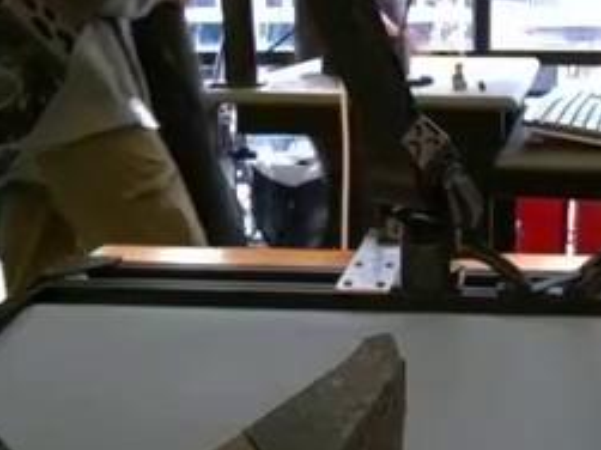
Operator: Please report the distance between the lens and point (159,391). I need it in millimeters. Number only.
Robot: 594
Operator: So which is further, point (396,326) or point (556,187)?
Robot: point (556,187)
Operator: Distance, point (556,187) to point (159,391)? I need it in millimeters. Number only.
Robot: 634
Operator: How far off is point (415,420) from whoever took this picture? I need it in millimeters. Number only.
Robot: 523
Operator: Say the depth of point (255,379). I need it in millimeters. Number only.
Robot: 598
